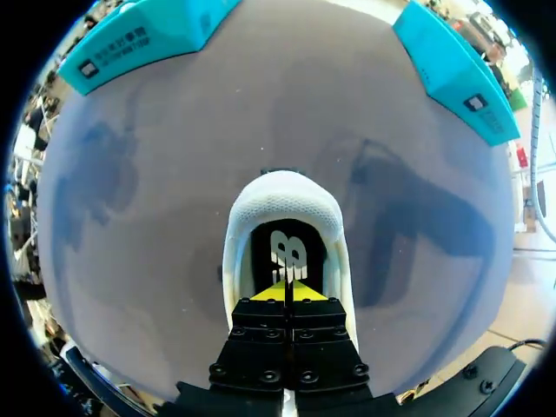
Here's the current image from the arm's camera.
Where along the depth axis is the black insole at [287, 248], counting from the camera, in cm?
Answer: It's roughly 12.8 centimeters from the lens.
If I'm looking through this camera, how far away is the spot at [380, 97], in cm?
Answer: The camera is 20.1 centimeters from the spot at [380, 97].
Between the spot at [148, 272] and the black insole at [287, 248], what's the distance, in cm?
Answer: Around 16.9 centimeters, point to point.
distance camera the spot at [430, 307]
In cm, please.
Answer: Close to 20.0 centimeters.
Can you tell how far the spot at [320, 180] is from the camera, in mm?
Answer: I'd estimate 184 millimeters.
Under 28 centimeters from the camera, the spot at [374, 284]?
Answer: Yes
